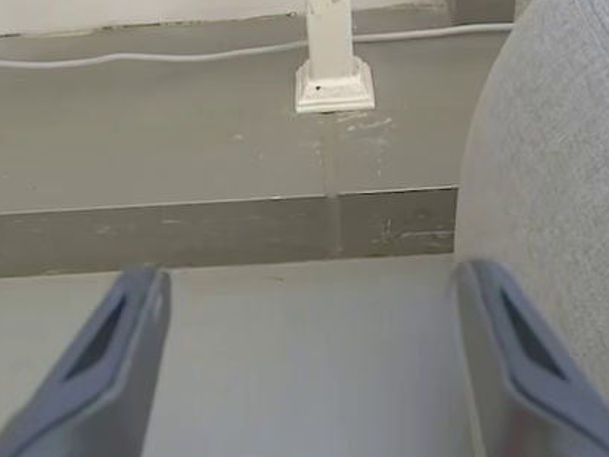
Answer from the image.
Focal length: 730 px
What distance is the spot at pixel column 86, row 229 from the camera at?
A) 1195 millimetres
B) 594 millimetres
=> B) 594 millimetres
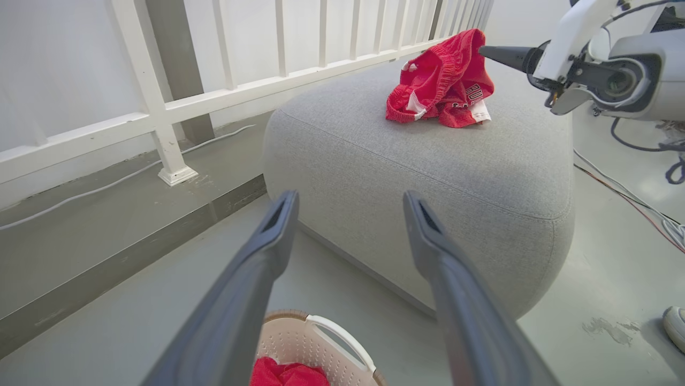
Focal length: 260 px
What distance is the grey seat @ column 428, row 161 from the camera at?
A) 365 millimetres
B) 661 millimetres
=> A) 365 millimetres
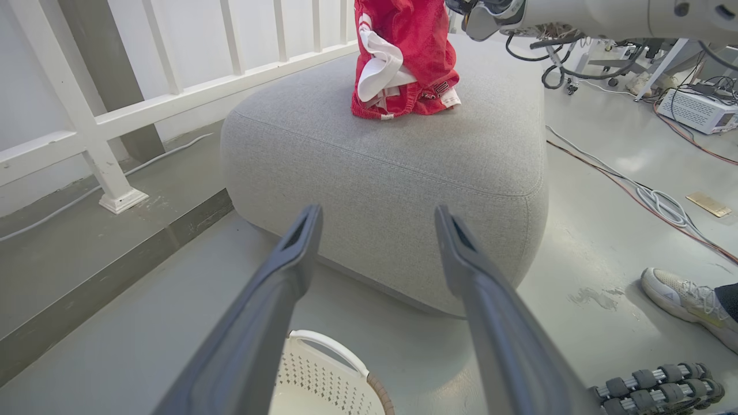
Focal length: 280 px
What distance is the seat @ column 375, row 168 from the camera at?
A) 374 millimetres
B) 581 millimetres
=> A) 374 millimetres
